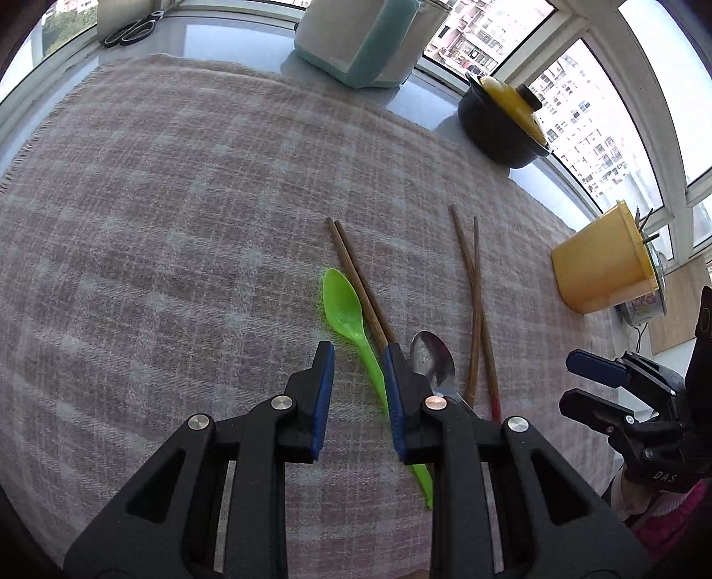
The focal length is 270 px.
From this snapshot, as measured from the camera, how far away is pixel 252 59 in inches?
8.95

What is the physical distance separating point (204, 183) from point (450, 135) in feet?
1.027

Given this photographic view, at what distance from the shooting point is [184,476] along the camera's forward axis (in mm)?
43

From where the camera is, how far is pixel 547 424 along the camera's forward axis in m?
0.206

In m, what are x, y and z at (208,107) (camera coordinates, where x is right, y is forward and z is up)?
(-0.128, 0.176, 0.150)

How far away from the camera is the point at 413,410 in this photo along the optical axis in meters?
0.076

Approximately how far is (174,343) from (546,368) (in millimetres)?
325

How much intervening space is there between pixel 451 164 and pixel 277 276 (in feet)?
0.782

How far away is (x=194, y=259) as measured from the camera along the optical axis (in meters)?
0.135

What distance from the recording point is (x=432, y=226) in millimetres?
225

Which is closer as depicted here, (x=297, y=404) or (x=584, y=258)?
(x=297, y=404)

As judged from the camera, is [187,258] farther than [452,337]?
No

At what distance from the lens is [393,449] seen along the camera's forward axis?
142mm

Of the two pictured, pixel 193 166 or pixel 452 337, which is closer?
pixel 193 166

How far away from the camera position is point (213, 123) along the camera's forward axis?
6.78 inches

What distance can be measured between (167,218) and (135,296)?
0.168 feet

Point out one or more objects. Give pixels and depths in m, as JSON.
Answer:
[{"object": "checked cloth", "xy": [156, 223], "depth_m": 0.131}]

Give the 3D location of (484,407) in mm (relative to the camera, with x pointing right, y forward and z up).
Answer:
(100, 182, -98)
